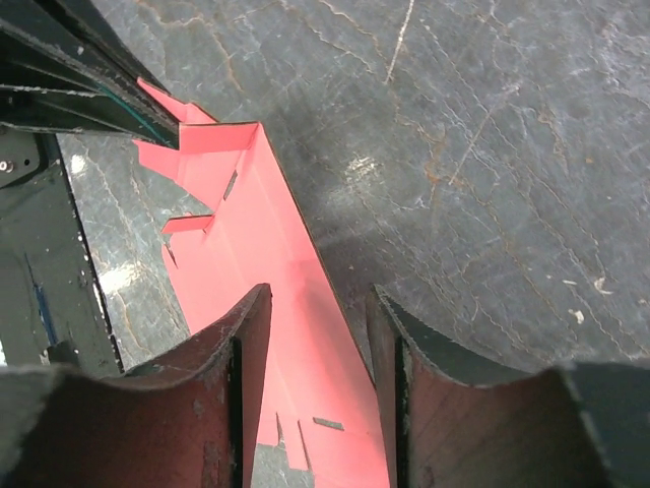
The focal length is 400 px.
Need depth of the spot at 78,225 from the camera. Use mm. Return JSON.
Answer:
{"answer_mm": 355}
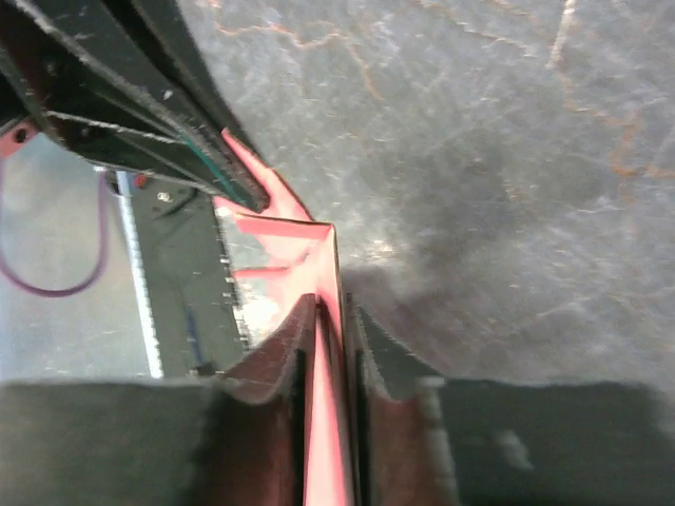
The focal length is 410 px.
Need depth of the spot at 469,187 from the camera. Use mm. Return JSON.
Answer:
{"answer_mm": 274}
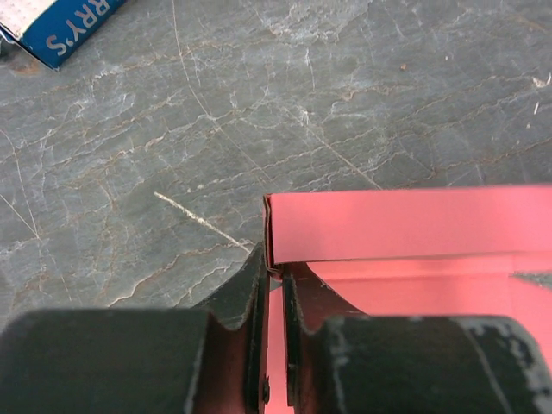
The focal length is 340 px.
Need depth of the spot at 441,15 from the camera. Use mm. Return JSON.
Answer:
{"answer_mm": 219}
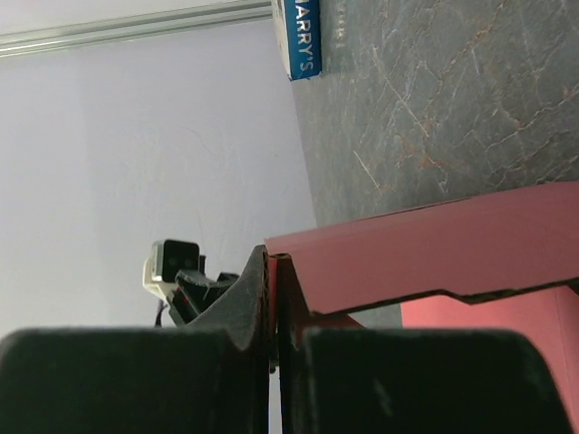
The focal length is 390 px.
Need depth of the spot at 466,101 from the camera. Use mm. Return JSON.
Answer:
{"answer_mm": 143}
